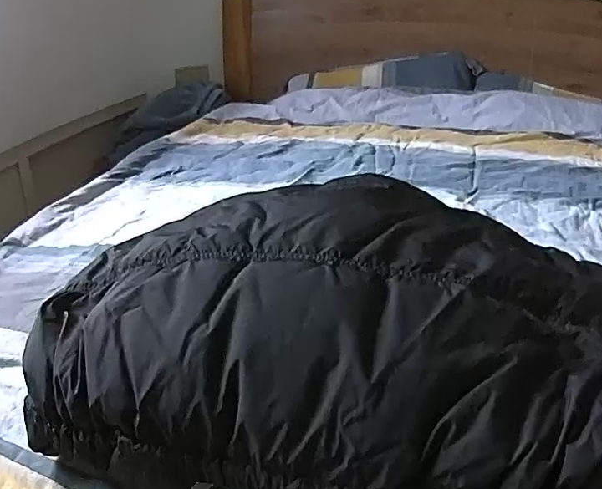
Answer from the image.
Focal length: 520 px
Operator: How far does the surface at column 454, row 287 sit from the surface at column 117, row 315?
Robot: 0.264m
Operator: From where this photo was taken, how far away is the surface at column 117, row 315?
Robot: 0.395m
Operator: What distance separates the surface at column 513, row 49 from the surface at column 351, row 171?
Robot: 1.017m
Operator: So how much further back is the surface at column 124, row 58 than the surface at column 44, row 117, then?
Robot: 0.370m
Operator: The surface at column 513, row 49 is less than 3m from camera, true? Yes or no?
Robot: yes
